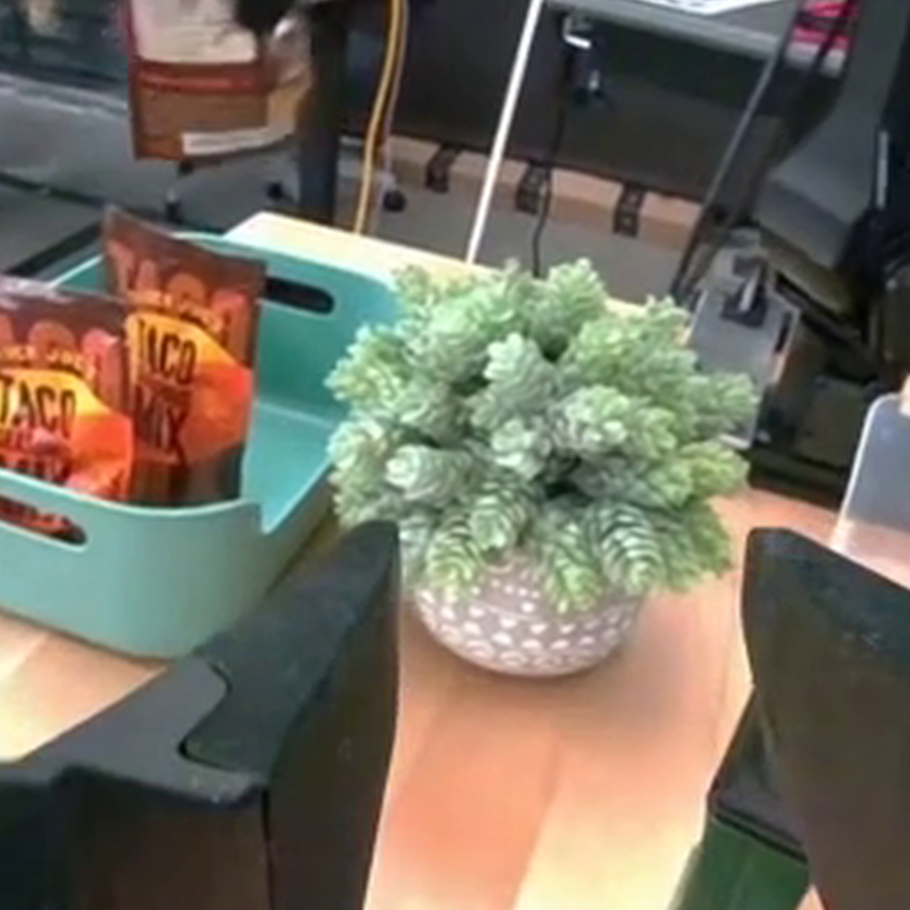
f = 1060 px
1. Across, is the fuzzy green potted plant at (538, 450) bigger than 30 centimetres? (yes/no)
No
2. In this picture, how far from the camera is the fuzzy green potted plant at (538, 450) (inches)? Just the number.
12.9
